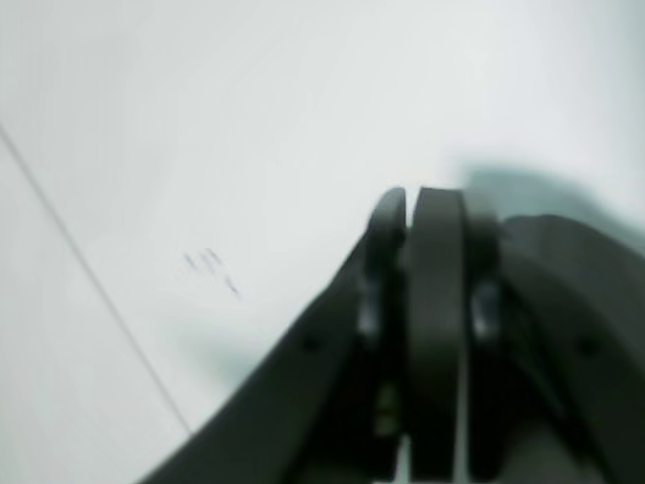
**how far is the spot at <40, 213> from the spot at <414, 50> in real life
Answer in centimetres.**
10.9 cm

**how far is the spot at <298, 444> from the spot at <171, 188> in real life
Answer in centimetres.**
10.6 cm

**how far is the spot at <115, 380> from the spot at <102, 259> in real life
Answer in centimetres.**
3.1 cm

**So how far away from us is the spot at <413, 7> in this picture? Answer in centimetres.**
13.0 cm

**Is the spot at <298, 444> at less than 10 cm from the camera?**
yes

